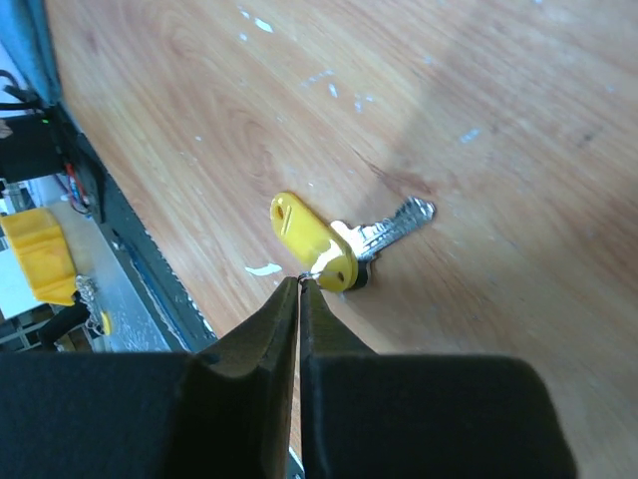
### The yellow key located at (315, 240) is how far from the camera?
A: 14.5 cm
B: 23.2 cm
A

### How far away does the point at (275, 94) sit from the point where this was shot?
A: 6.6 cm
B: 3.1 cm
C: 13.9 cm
C

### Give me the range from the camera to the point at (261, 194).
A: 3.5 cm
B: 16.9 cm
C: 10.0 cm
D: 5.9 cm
B

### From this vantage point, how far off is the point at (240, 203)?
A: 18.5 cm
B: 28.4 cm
A

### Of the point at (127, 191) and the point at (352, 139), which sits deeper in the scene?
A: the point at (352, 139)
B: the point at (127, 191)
B

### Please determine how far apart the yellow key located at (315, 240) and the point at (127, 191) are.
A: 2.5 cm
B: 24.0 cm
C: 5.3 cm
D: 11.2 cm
B

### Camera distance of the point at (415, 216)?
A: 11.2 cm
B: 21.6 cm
A

